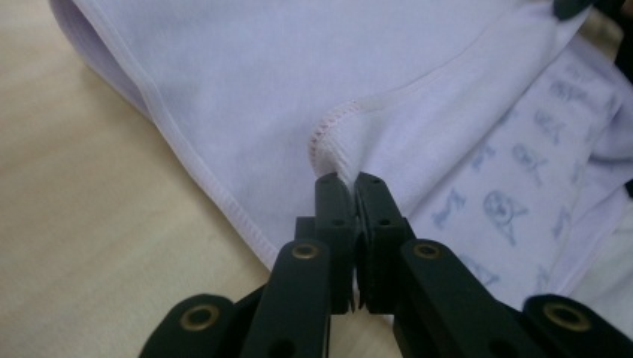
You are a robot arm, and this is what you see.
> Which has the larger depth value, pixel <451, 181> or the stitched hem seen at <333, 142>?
pixel <451, 181>
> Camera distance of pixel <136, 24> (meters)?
0.143 m
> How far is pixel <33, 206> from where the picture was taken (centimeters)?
12.6 cm
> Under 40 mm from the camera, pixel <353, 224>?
no
